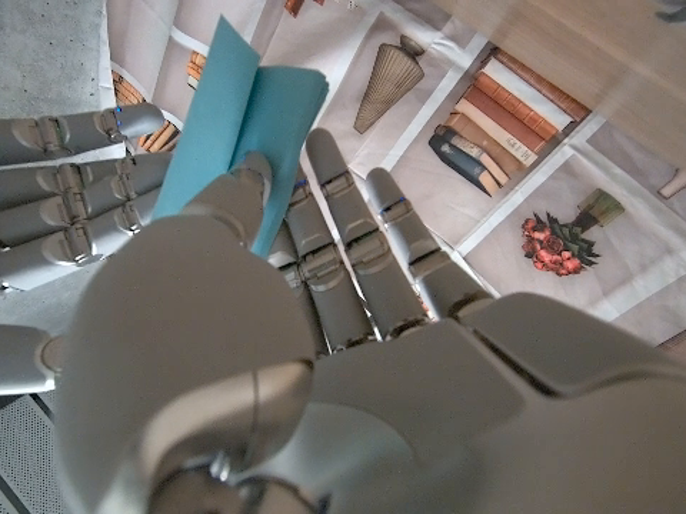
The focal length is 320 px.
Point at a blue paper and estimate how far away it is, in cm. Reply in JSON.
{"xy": [256, 104], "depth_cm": 13.6}
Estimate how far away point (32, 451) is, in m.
1.09
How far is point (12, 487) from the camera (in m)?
1.01
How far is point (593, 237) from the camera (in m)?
0.42
